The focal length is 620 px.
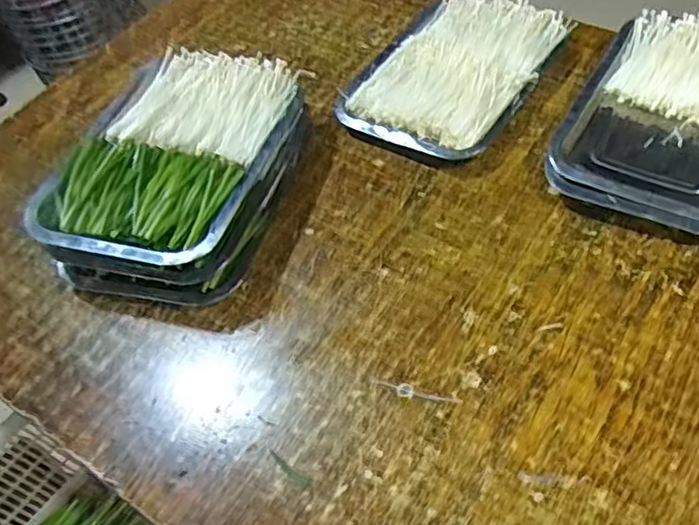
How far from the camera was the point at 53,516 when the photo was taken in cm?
82.6

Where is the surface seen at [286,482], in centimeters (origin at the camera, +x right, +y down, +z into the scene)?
(-4.7, 16.8, 47.2)

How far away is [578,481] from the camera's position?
418 mm

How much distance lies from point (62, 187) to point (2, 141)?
27.4cm

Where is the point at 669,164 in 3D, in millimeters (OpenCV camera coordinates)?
(305, -94, 564)

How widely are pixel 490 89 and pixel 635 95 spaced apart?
0.478 feet

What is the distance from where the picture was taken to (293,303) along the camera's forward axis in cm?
57.5

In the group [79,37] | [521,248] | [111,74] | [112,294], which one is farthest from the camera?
[79,37]

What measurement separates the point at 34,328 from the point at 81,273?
6.8 centimetres

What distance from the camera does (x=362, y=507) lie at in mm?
443

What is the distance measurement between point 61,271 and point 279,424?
0.29 m

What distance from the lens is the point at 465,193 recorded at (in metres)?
0.61

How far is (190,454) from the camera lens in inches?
19.82

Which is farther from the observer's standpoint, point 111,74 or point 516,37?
point 111,74

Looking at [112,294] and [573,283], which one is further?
[112,294]

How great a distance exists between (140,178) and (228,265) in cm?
11.4

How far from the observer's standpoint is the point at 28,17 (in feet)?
7.55

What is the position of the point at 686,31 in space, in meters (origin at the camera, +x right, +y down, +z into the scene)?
(0.349, -0.239, 0.619)

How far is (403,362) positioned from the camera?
510mm

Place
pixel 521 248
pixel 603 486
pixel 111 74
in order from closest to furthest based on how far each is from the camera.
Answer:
1. pixel 603 486
2. pixel 521 248
3. pixel 111 74

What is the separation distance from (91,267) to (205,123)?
0.18m

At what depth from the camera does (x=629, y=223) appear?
543 mm
